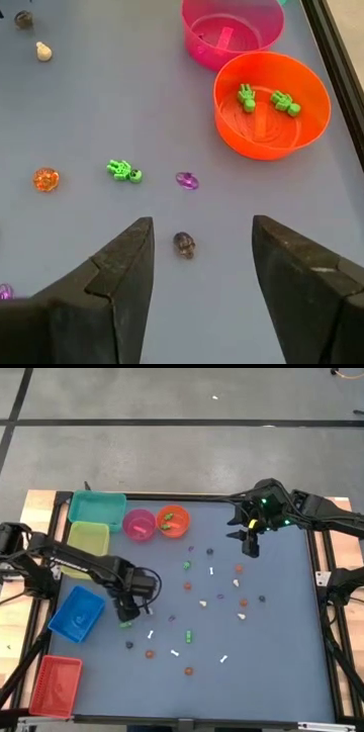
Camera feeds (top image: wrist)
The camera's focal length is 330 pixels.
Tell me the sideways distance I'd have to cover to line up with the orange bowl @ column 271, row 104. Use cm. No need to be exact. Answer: Right 10 centimetres
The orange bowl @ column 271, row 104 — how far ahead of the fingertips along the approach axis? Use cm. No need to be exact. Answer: 28 centimetres
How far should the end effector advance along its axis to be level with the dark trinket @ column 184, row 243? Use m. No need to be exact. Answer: 0.16 metres
